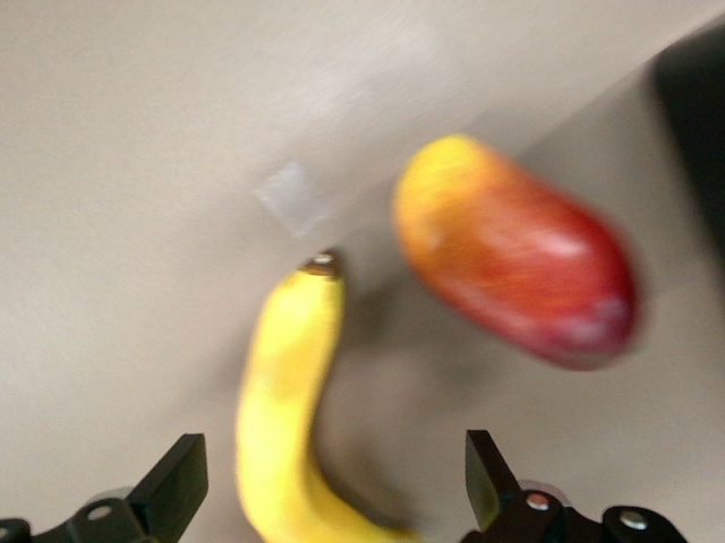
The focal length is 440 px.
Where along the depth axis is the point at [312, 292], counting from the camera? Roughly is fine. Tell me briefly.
Relative to the camera, the point at [312, 292] sits at a depth of 7 in.
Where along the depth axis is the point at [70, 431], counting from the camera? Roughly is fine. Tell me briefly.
Relative to the camera, the point at [70, 431] sits at a depth of 10 in.
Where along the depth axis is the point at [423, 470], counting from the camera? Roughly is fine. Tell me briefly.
Relative to the camera, the point at [423, 470] sits at a depth of 10 in.
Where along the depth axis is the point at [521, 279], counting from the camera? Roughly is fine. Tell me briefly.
Relative to the camera, the point at [521, 279] sits at a depth of 6 in.
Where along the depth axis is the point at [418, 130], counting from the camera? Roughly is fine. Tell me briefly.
Relative to the camera, the point at [418, 130] sits at a depth of 8 in.
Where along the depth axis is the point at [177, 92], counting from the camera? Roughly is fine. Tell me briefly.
Relative to the camera, the point at [177, 92] sits at a depth of 8 in.
